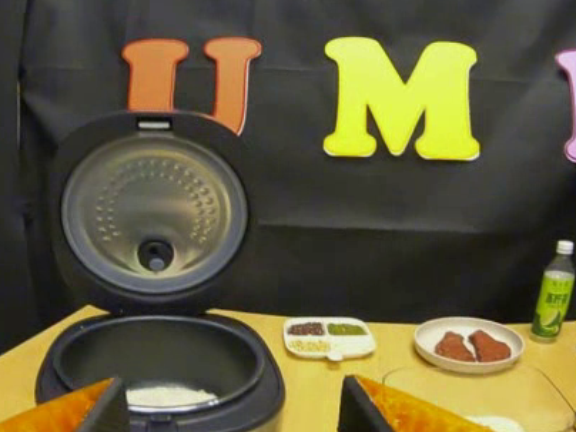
distance from camera to the spot at pixel <294, 231>	0.981 m
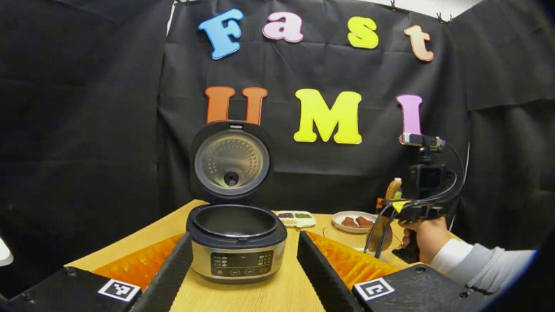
distance from camera to the spot at pixel <278, 70>	1.072 m
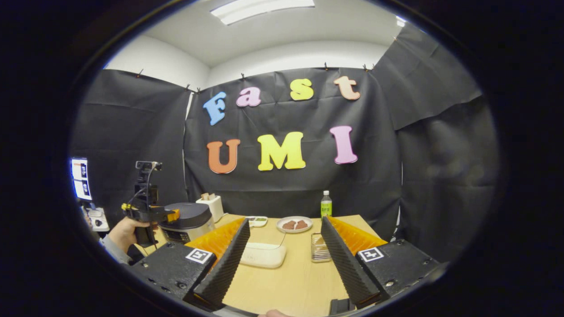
distance from camera to the spot at pixel <372, 86>	0.978 m
